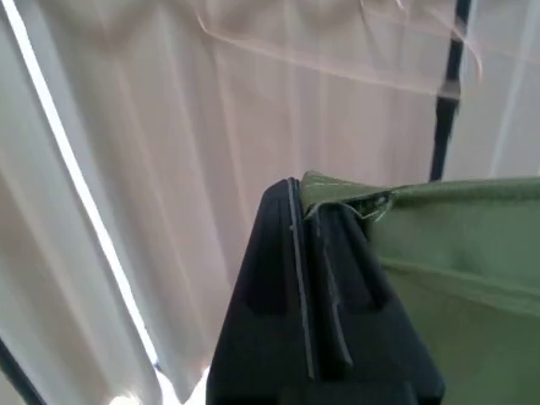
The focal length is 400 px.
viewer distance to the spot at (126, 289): 80.1 centimeters
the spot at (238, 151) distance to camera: 76.5 centimeters
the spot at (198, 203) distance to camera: 75.6 centimeters
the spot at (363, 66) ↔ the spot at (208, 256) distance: 48.1 centimeters
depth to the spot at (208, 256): 83.5 centimeters
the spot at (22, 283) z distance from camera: 74.9 centimeters
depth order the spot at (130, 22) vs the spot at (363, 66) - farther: the spot at (363, 66)
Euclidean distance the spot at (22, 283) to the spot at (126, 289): 18.8 centimeters
